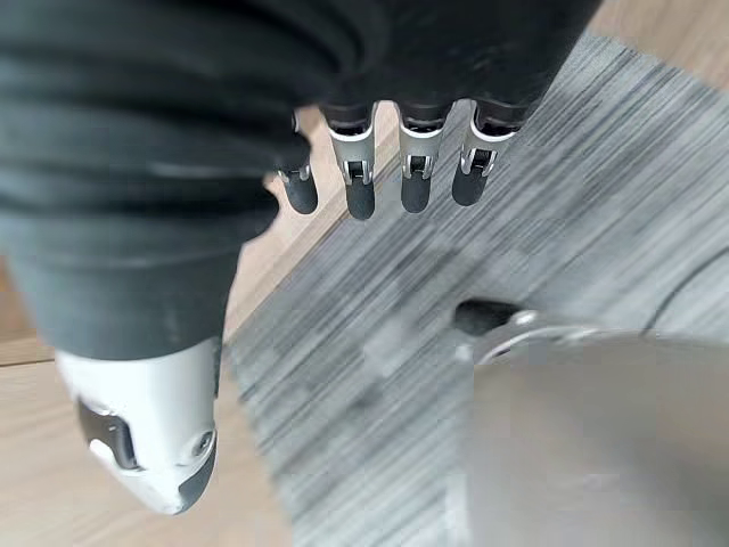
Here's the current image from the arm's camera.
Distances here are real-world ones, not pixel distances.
The estimated distance from point (264,244) to point (553,266) is 490 mm.
Looking through the camera, point (598,177) is about 549 mm away.
As far as I can tell, point (604,170) is 546 mm from the camera.
The distance from the camera to point (367,483) exceeds that to point (553,266) by 96 mm.
Point (604,170) and point (598,177) sit about 12 mm from each other.
Point (264,244) has a depth from the camera of 668 mm.
